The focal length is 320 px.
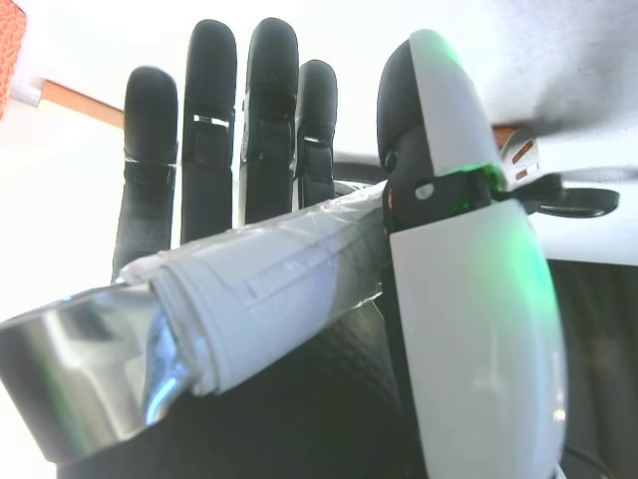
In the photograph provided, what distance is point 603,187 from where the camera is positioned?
8.81 inches

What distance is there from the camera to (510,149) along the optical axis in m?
0.179

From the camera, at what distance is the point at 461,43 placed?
0.125m

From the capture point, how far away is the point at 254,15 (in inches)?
5.04

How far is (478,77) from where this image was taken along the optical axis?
0.467 ft

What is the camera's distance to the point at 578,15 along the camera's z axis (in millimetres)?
101
